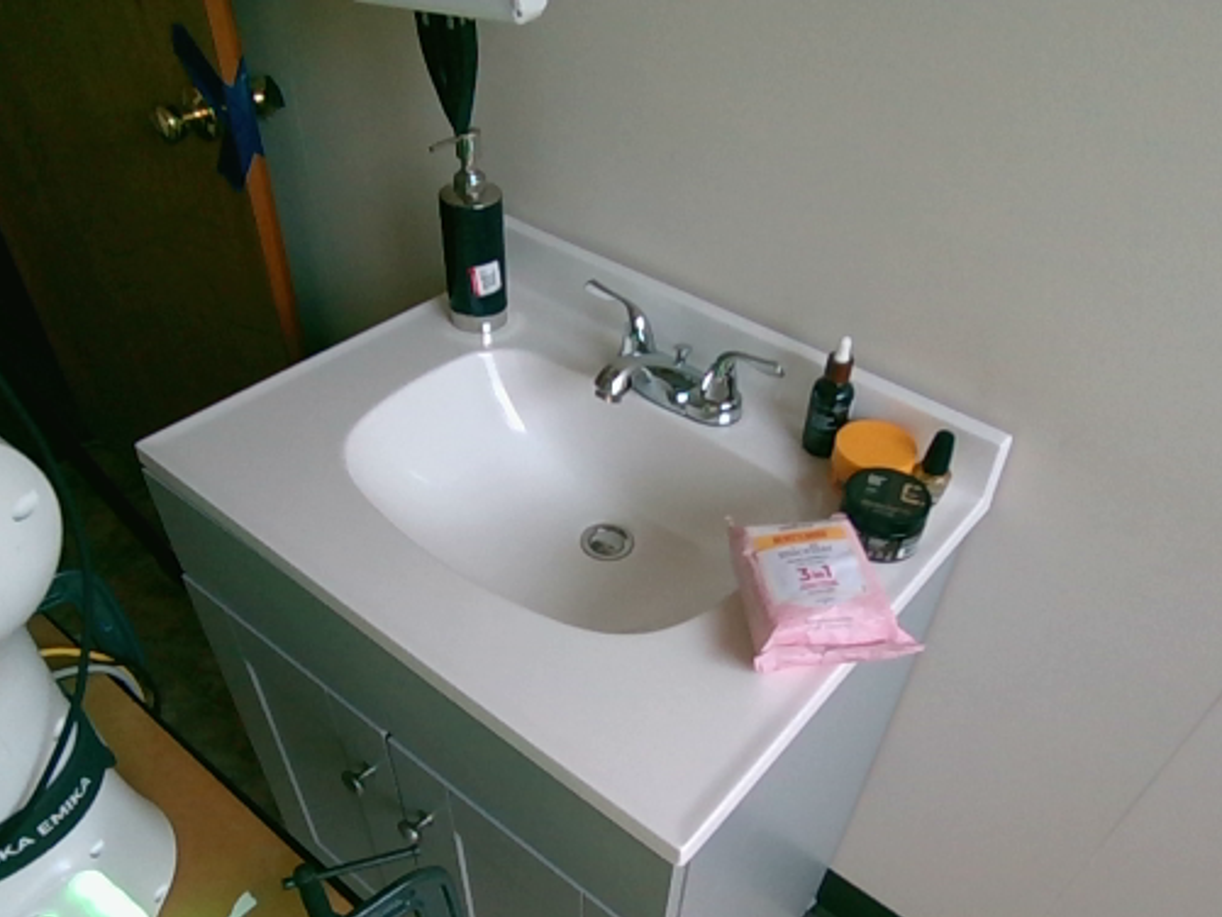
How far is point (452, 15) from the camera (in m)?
0.80
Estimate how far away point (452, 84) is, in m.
0.84
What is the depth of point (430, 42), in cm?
83.0
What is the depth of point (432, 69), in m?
0.84
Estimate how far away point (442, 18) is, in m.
0.81
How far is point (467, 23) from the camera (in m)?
0.81
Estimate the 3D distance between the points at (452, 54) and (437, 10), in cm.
3.4
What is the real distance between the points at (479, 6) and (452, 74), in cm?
7.3
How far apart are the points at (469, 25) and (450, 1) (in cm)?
3.0
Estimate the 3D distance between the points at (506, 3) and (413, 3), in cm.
9.9
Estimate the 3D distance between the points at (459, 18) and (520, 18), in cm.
6.9
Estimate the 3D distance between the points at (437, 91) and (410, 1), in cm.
7.2
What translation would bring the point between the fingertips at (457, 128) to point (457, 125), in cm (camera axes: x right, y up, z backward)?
0.2, -0.4, 1.4
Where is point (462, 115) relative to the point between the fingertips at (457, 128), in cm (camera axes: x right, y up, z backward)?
0.7, 0.4, 1.4
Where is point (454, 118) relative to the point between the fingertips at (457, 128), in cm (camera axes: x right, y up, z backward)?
0.1, 0.0, 1.8
